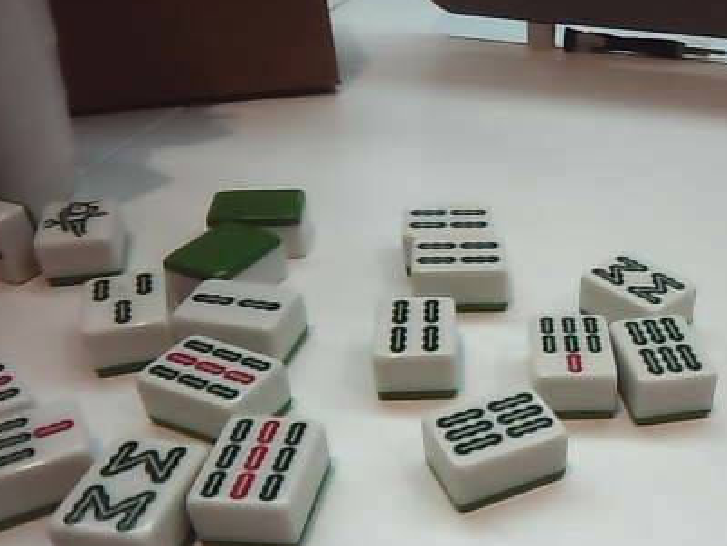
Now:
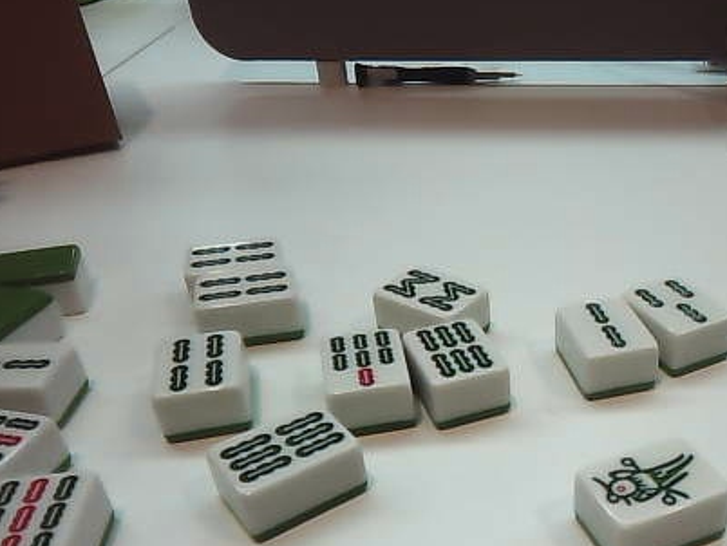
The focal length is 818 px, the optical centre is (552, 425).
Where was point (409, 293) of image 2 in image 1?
[617, 280]
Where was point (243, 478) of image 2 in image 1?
[457, 449]
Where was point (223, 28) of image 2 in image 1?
out of view
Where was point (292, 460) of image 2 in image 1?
[502, 438]
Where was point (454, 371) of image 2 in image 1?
[662, 369]
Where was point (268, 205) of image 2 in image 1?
[475, 168]
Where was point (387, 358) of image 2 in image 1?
[595, 347]
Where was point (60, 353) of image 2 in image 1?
[289, 298]
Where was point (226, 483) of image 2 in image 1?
[440, 452]
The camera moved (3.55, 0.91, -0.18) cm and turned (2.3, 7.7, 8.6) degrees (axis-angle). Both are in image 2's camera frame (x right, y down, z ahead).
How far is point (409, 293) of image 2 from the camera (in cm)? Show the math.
Match in image 1: (617, 280)
Lens distortion: small
With the camera's turn undone = (617, 280) rotated by (-2.3, -7.7, -8.6) degrees = (487, 314)
Parallax in x = 487 − 409 = 78 px
Pixels from centre = 487 − 552 = -65 px
Depth = (focal length × move right − pixels from centre × move ahead) / parallax = (818 × 3.55 − (-65) × (-0.18)) / 78 = (2903.9 − 11.7) / 78 = 2892.2 / 78 = 37.1 cm
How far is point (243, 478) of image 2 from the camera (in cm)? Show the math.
Match in image 1: (457, 449)
Lens distortion: small
With the camera's turn undone = (457, 449) rotated by (-2.3, -7.7, -8.6) degrees = (351, 506)
Parallax in x = 351 − 243 = 108 px
Pixels from centre = 351 − 552 = -201 px
Depth = (focal length × move right − pixels from centre × move ahead) / parallax = (818 × 3.55 − (-201) × (-0.18)) / 108 = (2903.9 − 36.18) / 108 = 2867.72 / 108 = 26.6 cm
